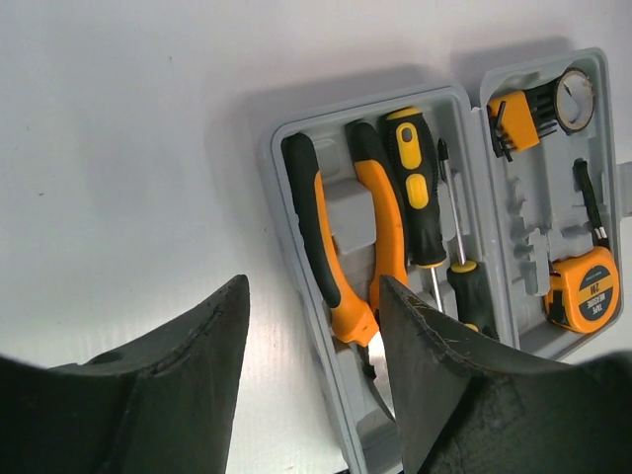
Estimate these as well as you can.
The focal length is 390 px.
camera distance: the orange tape measure at column 585, row 288 less than the orange-handled pliers at column 332, row 257?
Answer:
no
Is the separation between point column 473, row 197 and the camera under 50 centimetres?
Answer:
yes
Find the distance between point column 228, row 138 and the camera. Roughly is fine.
Answer:
about 18 centimetres
For point column 274, row 347 and point column 195, row 85, how much farther from the camera is the first? Roughly is fine.
Answer:
about 3 centimetres
